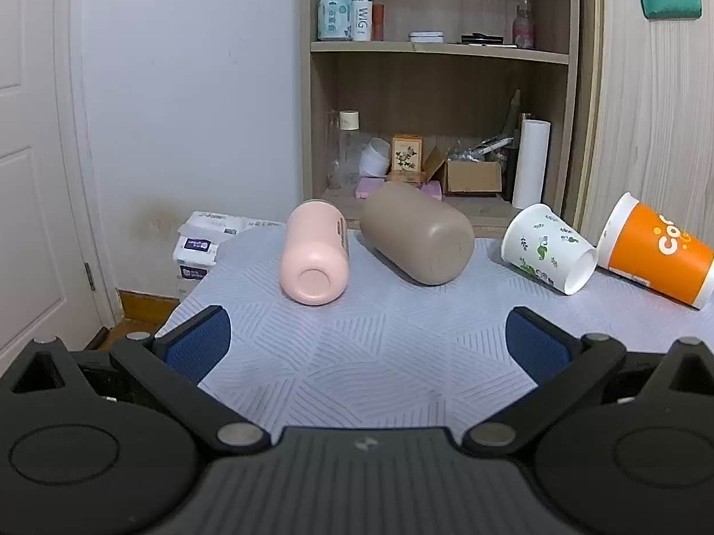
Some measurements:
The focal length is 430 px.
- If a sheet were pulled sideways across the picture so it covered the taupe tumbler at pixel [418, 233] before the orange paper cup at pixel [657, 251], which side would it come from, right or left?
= left
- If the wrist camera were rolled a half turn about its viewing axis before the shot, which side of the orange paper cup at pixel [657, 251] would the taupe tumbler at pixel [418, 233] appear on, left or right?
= right
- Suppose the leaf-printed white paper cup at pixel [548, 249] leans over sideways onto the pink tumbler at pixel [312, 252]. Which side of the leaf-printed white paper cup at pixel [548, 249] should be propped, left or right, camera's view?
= left
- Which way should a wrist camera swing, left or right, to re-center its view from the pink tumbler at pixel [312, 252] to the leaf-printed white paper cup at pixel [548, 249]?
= right
